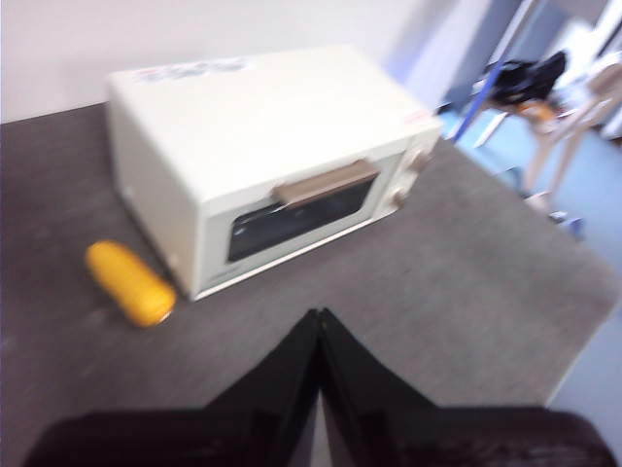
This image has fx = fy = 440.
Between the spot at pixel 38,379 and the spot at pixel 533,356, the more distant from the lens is the spot at pixel 533,356.
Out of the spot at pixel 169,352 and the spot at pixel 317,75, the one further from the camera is the spot at pixel 317,75.
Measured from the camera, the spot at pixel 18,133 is 656 millimeters away.
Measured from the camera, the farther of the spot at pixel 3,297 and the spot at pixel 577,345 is the spot at pixel 577,345.
